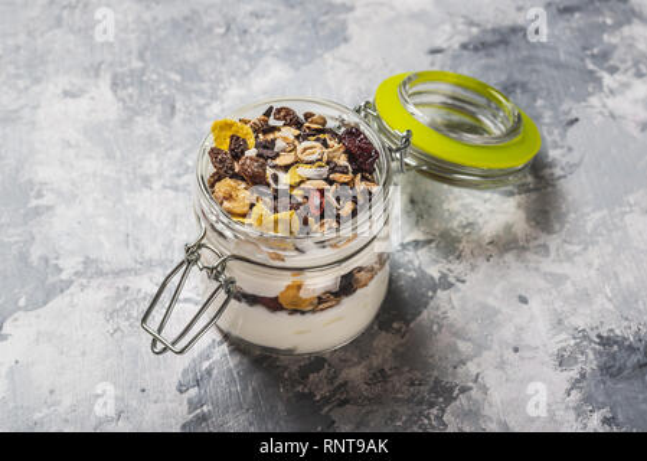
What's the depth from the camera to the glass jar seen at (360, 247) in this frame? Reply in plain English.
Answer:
Estimated at 16.3 inches.
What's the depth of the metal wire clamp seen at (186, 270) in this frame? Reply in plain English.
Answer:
Estimated at 16.2 inches.
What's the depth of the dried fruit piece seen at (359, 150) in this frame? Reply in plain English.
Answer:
Estimated at 16.7 inches.
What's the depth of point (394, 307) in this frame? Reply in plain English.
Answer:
Estimated at 18.4 inches.
